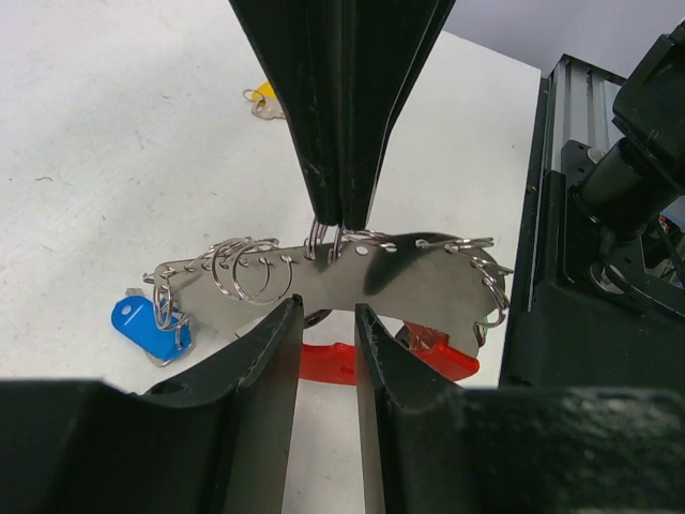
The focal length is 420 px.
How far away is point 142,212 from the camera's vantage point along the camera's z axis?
0.28 m

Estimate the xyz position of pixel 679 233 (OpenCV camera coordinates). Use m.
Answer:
(0.316, -0.026, 0.388)

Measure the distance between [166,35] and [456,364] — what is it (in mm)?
411

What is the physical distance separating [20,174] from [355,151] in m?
0.28

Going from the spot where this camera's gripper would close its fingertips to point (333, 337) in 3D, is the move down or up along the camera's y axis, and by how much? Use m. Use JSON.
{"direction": "down", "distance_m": 0.028}

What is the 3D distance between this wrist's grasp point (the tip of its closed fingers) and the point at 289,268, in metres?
0.02

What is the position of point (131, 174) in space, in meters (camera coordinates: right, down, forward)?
(-0.147, -0.062, 0.293)

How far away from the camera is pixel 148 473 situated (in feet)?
0.14

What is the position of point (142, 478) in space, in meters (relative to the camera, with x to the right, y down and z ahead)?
(-0.019, 0.021, 0.041)

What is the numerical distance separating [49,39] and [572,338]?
487 millimetres

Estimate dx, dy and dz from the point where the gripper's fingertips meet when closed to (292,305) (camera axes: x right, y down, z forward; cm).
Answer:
(-1.0, -0.3, -1.5)

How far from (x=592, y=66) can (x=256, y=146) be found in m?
0.49

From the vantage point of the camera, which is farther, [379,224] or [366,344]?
[379,224]

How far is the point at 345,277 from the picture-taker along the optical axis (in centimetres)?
14.6

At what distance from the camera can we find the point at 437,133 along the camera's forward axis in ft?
1.31

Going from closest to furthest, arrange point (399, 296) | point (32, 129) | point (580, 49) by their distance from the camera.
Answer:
point (399, 296), point (32, 129), point (580, 49)

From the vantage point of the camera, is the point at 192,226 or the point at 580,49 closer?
the point at 192,226

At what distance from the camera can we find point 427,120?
408 mm

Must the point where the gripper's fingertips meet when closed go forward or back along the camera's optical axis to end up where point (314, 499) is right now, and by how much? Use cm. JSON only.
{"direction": "forward", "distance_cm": 5.0}

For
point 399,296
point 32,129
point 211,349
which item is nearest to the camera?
point 399,296

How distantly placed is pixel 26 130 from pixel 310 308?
0.28 m

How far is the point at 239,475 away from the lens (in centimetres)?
6.5

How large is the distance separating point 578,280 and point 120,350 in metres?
0.31

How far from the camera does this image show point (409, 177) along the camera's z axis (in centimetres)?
35.2

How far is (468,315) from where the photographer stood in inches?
5.72

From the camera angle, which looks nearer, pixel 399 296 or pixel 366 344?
pixel 366 344

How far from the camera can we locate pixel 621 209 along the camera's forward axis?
333mm
